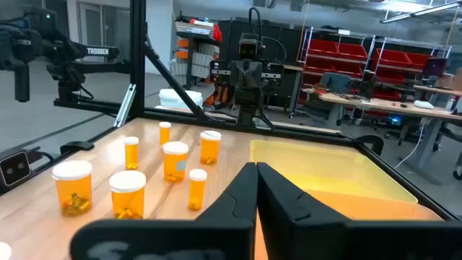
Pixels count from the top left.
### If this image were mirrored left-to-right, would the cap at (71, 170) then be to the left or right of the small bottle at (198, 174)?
Right.

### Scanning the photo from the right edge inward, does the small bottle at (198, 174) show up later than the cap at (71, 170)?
No.

